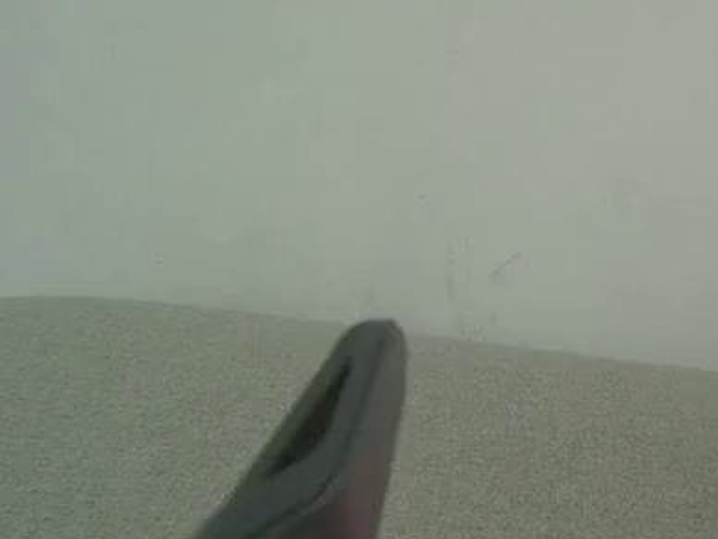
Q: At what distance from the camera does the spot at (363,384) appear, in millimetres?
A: 98
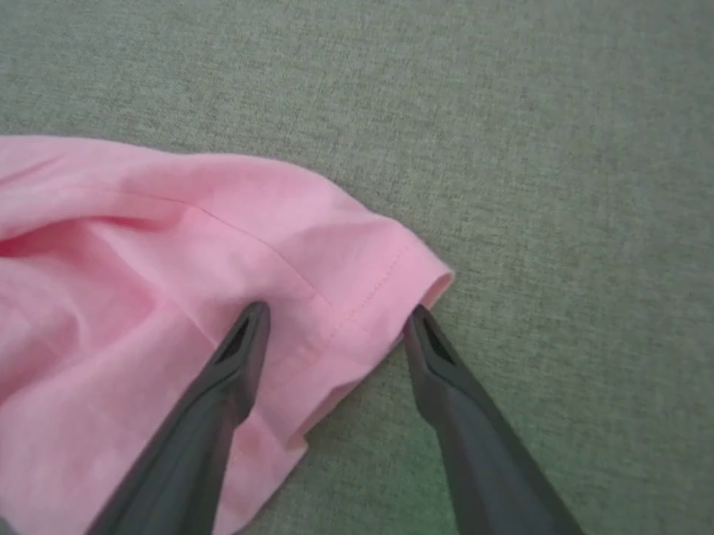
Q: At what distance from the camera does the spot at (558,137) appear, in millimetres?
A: 130
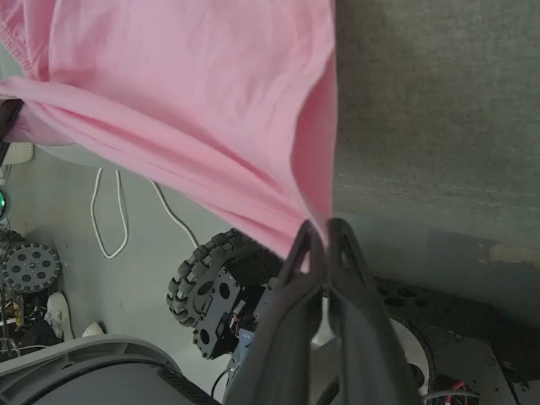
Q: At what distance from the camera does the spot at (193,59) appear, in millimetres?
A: 167
